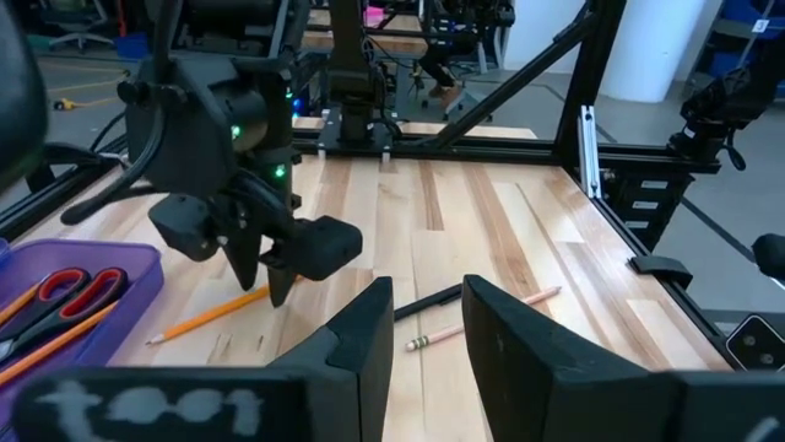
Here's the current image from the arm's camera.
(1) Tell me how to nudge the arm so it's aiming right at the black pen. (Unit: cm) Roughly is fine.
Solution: Right 4 cm / down 15 cm
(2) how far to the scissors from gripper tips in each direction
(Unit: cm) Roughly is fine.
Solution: Left 31 cm / down 13 cm / forward 22 cm
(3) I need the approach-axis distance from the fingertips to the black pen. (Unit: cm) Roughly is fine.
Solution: ~25 cm
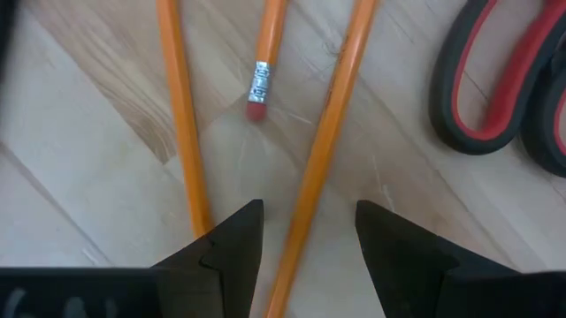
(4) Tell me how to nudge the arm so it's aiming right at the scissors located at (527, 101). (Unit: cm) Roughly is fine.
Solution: Right 7 cm / up 4 cm
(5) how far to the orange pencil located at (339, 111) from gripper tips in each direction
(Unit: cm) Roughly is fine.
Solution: Right 1 cm / up 4 cm / forward 1 cm
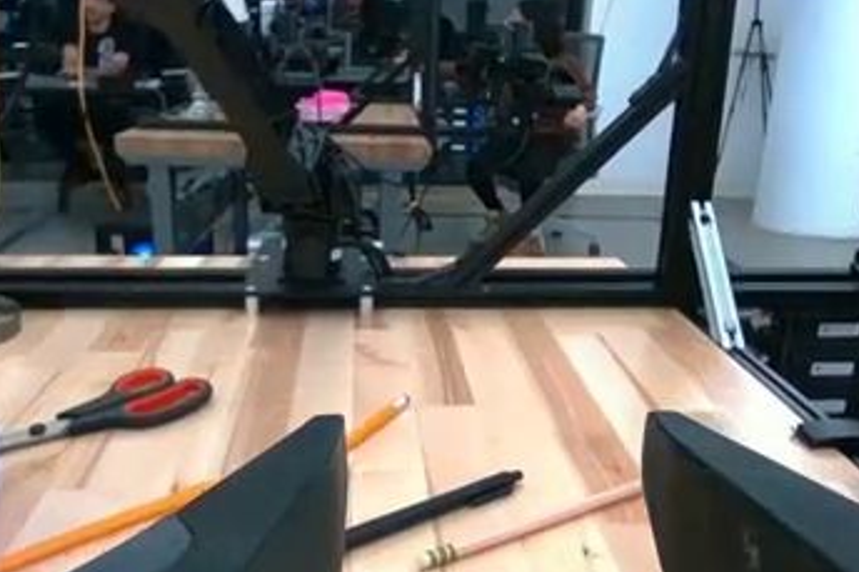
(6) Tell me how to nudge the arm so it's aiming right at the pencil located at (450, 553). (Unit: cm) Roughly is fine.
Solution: Left 0 cm / down 20 cm
